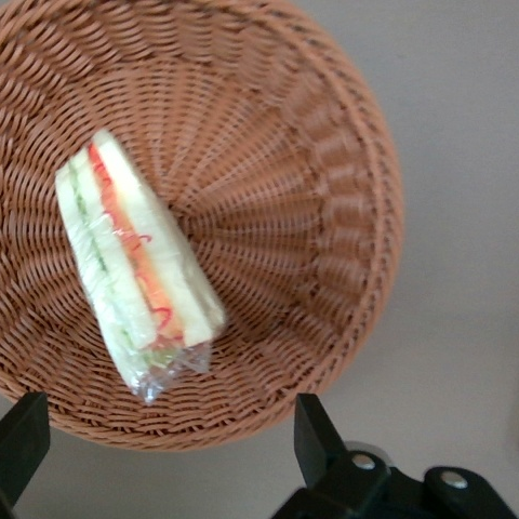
end effector approach offset of the sandwich = 5 centimeters
finger alignment to the sandwich = 2 centimeters left, 4 centimeters up
